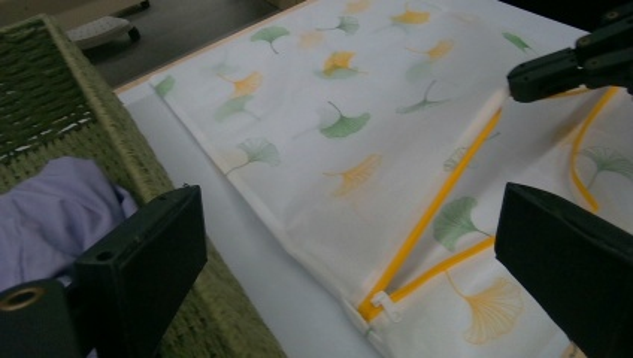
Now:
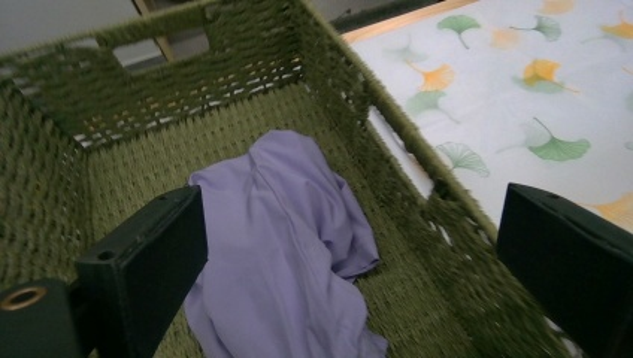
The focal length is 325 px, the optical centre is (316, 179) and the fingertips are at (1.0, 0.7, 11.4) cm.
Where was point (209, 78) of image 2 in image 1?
[2, 124]
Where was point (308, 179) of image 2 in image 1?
[69, 198]
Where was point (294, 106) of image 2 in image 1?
[106, 136]
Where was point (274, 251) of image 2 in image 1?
[6, 269]
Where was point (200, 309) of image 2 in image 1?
out of view
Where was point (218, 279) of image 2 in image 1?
out of view
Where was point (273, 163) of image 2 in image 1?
[41, 188]
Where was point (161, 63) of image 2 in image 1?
out of view
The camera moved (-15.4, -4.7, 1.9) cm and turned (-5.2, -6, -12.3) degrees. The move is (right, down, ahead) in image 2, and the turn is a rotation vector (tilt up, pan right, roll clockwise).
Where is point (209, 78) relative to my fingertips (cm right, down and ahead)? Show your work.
In image 1: (2, 124)
Lens distortion: small
Corrected for the turn = (2, 124) rotated by (5.2, 6, 12.3) degrees = (75, 41)
Parallax in x = 75 − 209 = -134 px
Pixels from centre = 75 − 316 = -241 px
Depth = (focal length × move right − pixels from centre × move ahead) / parallax = (325 × (-15.4) − (-241) × 1.9) / (-134) = (-5005 − (-457.9)) / (-134) = -4547.1 / (-134) = 33.9 cm
Right of the camera = (x − centre x) × depth / focal length = (209 − 316) × 33.9 / 325 = -11.2 cm
Down from the camera = (y − centre y) × depth / focal length = (78 − 179) × 33.9 / 325 = -10.5 cm
Offset = (right, down, depth) − fingertips = (-11.2, -10.5, 33.9) − (1.0, 0.7, 11.4) = (-12.2, -11.2, 22.5) cm
Is that point where the fingertips would close? no
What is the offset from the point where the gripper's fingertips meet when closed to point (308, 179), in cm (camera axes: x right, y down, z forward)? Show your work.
In image 1: (69, 198)
Lens distortion: small
Corrected for the turn = (69, 198) rotated by (5.2, 6, 12.3) degrees = (122, 122)
Parallax in x = 122 − 308 = -186 px
Pixels from centre = 122 − 316 = -194 px
Depth = (focal length × move right − pixels from centre × move ahead) / parallax = (325 × (-15.4) − (-194) × 1.9) / (-186) = (-5005 − (-368.6)) / (-186) = -4636.4 / (-186) = 24.9 cm
Right of the camera = (x − centre x) × depth / focal length = (308 − 316) × 24.9 / 325 = -0.6 cm
Down from the camera = (y − centre y) × depth / focal length = (179 − 179) × 24.9 / 325 = 0.0 cm
Offset = (right, down, depth) − fingertips = (-0.6, 0.0, 24.9) − (1.0, 0.7, 11.4) = (-1.6, -0.7, 13.5) cm
Is that point where the fingertips would close? no
